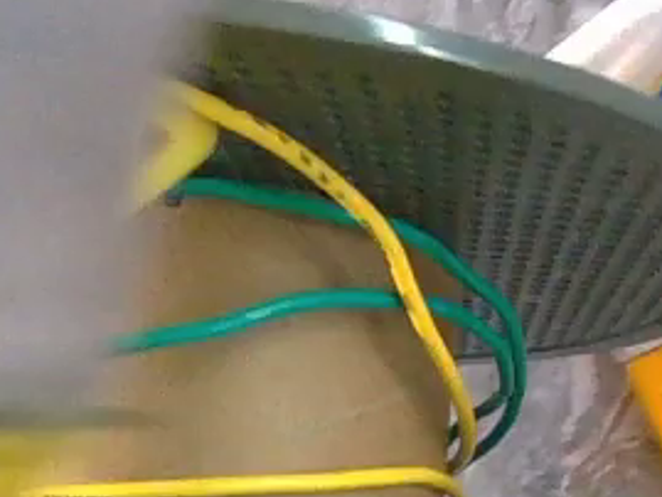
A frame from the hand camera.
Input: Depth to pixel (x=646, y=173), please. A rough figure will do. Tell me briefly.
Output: 12 cm.
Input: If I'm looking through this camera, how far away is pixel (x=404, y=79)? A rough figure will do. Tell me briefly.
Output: Looks like 10 cm.
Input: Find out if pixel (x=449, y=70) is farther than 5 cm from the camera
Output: yes
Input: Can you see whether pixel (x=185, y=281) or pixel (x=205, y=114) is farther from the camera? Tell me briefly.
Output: Pixel (x=185, y=281) is further away.
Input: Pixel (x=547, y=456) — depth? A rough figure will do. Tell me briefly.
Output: Somewhere near 39 cm.
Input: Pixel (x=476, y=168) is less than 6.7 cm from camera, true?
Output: no
